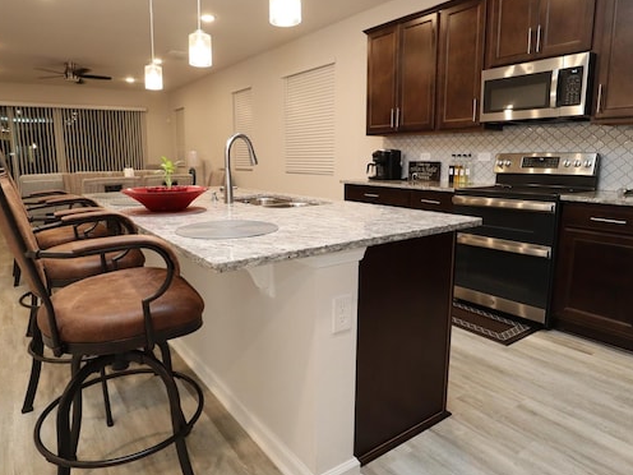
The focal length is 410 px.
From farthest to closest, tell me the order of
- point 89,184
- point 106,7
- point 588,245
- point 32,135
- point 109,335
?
point 32,135 > point 89,184 > point 106,7 > point 588,245 > point 109,335

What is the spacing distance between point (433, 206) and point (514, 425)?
1881 mm

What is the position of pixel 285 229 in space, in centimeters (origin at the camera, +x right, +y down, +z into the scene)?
(-11, -3, 146)

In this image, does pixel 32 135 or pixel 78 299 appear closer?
pixel 78 299

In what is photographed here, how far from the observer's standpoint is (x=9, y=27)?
4.41 meters

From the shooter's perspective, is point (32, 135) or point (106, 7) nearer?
point (106, 7)

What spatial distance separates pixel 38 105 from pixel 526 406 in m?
9.64

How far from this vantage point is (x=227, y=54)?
19.4 feet

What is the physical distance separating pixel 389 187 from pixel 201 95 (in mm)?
5512

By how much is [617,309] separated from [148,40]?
5.60m

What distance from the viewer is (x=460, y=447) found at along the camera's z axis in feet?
5.61

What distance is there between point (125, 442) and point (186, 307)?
85 centimetres

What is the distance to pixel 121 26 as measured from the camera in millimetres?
4555

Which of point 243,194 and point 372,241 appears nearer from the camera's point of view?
point 372,241

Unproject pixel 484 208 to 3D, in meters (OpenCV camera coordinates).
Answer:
(1.19, -0.21, 3.03)

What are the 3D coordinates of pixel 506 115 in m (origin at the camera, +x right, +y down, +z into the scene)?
(1.38, -0.90, 3.10)

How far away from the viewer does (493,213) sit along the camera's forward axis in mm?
2986

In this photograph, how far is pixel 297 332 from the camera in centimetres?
140

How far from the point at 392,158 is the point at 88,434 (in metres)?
3.39

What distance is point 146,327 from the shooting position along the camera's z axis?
114cm

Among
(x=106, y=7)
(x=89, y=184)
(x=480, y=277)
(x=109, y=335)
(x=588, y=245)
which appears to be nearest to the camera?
(x=109, y=335)

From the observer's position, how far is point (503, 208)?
9.54 ft

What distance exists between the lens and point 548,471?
5.25 feet
